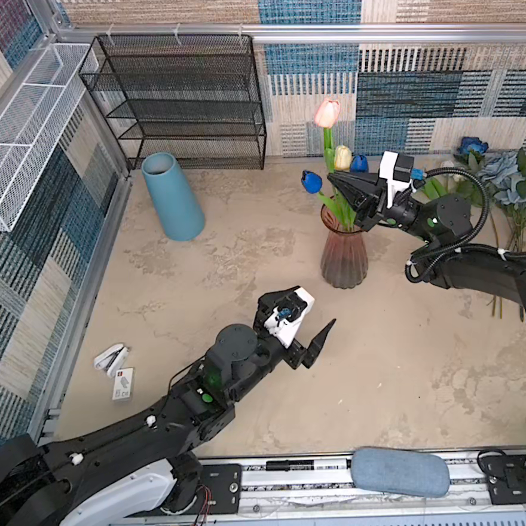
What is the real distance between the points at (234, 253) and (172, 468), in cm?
48.8
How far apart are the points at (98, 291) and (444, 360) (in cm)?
74.4
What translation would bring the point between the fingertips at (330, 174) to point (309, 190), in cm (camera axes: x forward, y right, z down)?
6.6, -3.7, 2.5
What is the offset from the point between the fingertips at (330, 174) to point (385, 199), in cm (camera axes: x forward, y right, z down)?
-2.3, 8.9, 4.2
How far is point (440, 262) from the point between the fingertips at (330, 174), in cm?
22.7
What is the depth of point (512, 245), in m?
1.05
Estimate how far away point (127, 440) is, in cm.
51.6
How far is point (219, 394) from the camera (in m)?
0.64
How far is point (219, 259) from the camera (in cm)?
104.0
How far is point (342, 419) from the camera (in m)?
0.83
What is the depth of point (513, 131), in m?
1.24
